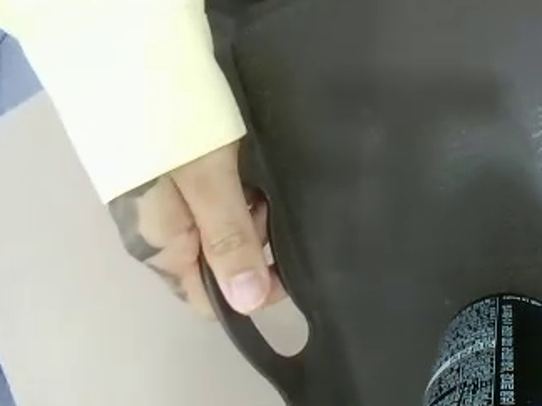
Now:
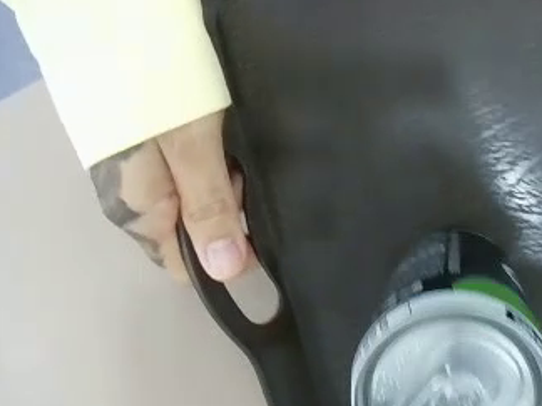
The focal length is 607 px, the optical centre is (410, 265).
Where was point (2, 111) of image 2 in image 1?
[22, 114]
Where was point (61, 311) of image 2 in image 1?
[85, 314]
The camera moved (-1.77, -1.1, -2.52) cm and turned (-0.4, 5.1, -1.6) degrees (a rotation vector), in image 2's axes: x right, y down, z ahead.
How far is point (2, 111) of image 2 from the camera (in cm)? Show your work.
In image 1: (22, 114)
Lens distortion: too large to triangulate
Depth ≈ 46.4 cm
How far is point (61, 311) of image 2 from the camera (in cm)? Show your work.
In image 1: (85, 314)
Lens distortion: too large to triangulate
Depth ≈ 49.2 cm
